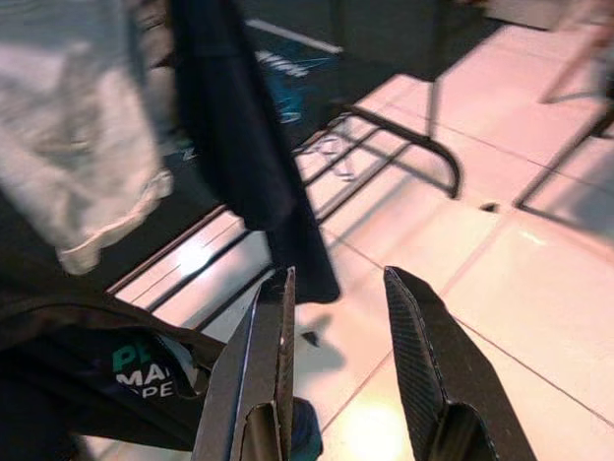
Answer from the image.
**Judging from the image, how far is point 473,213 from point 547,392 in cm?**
About 45.6 cm apart.

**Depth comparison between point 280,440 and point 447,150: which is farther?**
Point 447,150 is further.

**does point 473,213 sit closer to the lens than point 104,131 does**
no

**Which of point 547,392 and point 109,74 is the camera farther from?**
It's point 547,392.

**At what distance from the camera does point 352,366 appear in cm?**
Roughly 83.0 cm from the viewpoint.

